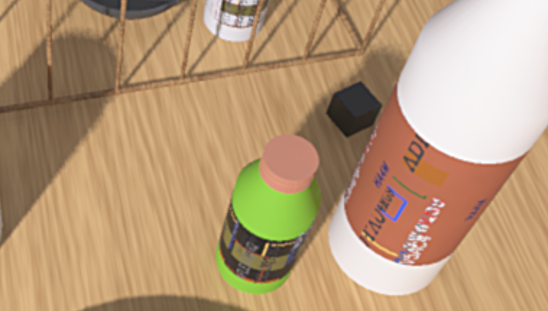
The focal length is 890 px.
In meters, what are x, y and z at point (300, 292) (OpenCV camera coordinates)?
(0.016, 0.086, 0.567)

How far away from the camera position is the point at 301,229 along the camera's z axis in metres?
0.503

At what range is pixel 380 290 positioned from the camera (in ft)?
1.887

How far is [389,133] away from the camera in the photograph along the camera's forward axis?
0.486 metres

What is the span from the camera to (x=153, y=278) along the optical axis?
1.813ft

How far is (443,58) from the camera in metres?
0.432

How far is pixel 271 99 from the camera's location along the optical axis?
2.140 feet

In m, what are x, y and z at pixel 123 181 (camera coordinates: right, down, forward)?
(-0.100, 0.017, 0.588)

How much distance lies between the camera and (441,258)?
549 mm

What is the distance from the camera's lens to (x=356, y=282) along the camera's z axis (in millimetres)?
579

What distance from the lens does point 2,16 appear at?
2.129 feet
